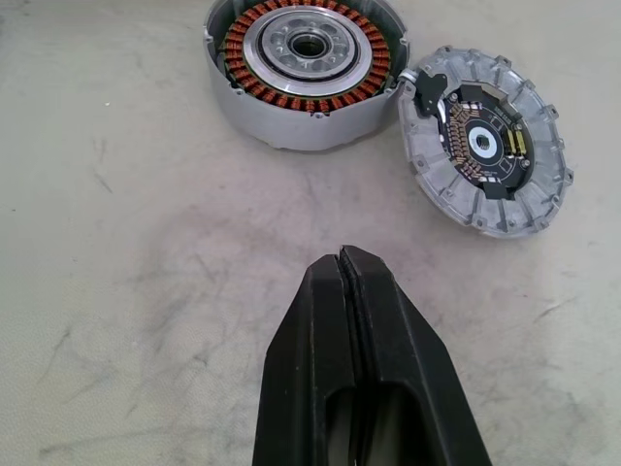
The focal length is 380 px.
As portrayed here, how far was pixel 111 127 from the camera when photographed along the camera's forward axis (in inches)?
6.48

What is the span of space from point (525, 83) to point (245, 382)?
179mm

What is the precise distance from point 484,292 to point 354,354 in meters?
0.11

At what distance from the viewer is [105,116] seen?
16.6cm

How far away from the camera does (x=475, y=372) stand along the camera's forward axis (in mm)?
141

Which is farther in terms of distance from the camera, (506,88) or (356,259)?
(506,88)

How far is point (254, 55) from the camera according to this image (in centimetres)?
16.0

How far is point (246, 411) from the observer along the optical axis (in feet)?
0.40

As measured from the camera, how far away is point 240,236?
5.81 inches

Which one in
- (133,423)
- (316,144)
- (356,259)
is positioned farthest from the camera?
(316,144)

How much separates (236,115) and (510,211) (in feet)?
0.40

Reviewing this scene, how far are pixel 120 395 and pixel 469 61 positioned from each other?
19.5cm

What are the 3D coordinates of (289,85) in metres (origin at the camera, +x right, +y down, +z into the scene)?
(-0.007, -0.060, 0.156)

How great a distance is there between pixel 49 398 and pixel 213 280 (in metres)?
0.06

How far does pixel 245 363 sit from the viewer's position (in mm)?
128

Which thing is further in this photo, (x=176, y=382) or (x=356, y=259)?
(x=176, y=382)

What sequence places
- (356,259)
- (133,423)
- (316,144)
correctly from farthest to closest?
(316,144)
(133,423)
(356,259)

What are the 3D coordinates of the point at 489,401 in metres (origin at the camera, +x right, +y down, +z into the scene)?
(0.066, 0.061, 0.137)

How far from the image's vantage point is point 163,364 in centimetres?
12.8

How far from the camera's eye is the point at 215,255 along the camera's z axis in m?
0.14

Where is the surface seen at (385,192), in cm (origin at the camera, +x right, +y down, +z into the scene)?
(3.4, -1.7, 16.3)

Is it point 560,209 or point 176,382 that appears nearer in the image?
point 176,382
